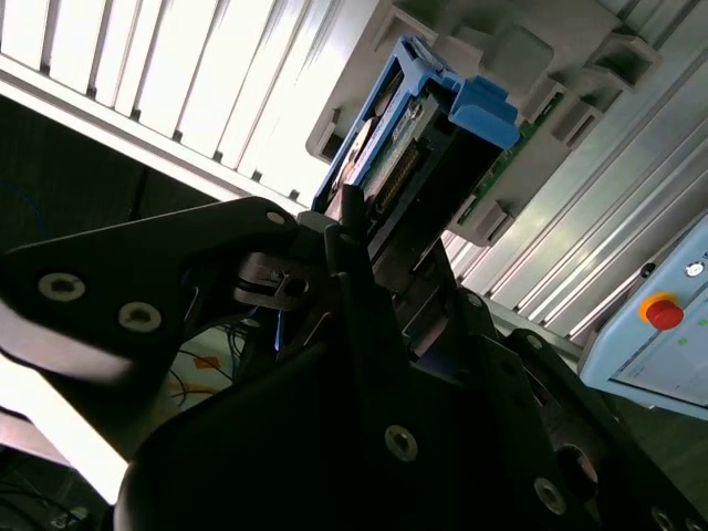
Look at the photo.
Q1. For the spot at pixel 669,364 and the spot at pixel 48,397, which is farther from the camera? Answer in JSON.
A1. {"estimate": "spot at pixel 669,364"}

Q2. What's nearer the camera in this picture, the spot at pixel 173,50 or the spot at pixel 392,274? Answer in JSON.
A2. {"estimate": "spot at pixel 392,274"}

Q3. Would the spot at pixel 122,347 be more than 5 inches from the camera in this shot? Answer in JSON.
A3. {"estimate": false}

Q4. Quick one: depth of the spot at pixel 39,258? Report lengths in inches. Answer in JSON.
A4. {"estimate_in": 2.8}

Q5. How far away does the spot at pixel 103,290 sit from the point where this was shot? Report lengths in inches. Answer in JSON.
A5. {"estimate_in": 2.8}

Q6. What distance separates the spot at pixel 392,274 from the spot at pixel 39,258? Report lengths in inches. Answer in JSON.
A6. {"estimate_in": 3.6}

